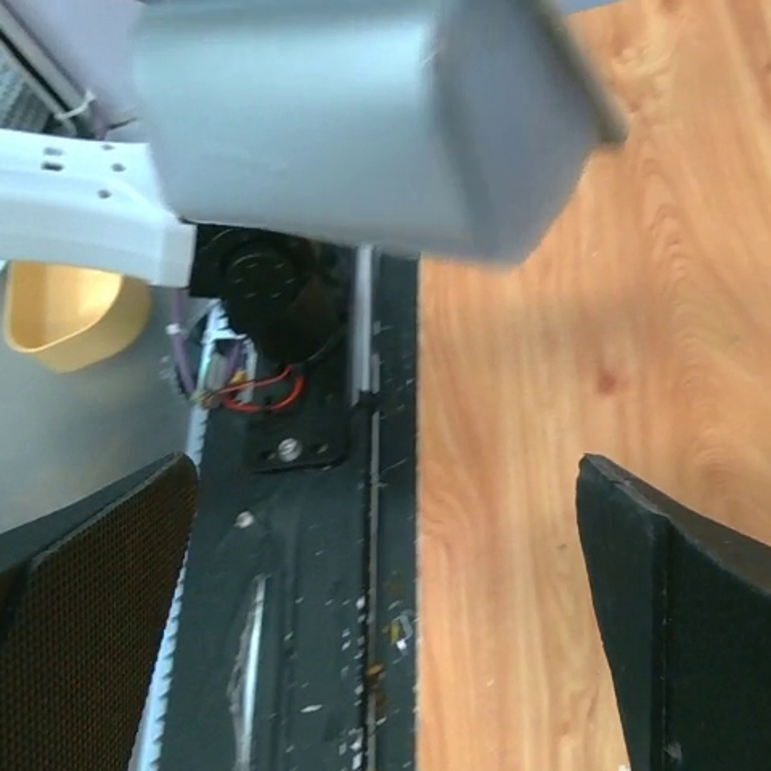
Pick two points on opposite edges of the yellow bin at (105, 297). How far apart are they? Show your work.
Real size ≈ 11.0 cm
Edge pixels: (5, 312), (144, 328)
Size in pixels = √((144 − 5)² + (328 − 312)²) = 140 px
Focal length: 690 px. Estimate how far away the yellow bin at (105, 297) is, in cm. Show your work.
Distance from the camera = focal length × real size ÷ size in pixels = 690 × 11.0 ÷ 140 = 54.2 cm
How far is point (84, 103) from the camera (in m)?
0.67
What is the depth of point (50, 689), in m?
0.09
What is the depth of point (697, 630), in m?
0.09
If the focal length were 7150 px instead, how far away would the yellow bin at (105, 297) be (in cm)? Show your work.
Distance from the camera = focal length × real size ÷ size in pixels = 7150 × 11.0 ÷ 140 = 561.8 cm
